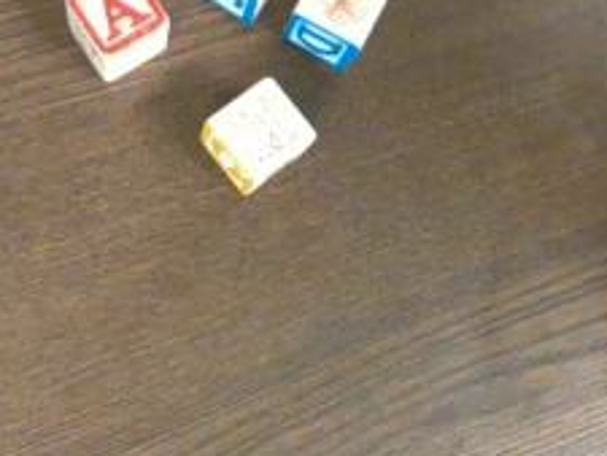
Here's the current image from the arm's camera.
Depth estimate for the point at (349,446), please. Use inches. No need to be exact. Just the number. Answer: 14
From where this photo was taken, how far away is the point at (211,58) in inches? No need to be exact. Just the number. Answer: 14
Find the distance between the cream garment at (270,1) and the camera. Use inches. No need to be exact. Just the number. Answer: no cream garment in this image
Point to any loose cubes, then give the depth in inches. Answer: (254,130), 13 inches
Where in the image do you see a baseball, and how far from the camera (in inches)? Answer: baseball not visible
